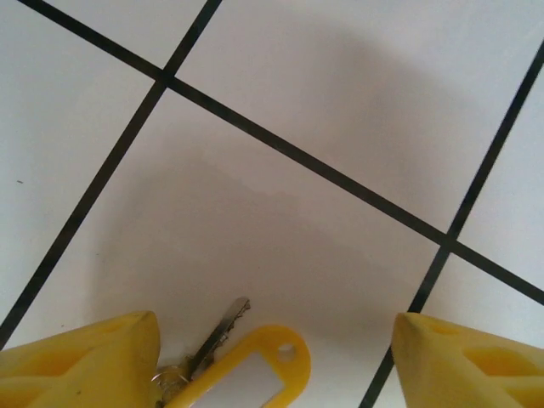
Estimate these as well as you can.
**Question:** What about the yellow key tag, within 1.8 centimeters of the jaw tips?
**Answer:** Yes

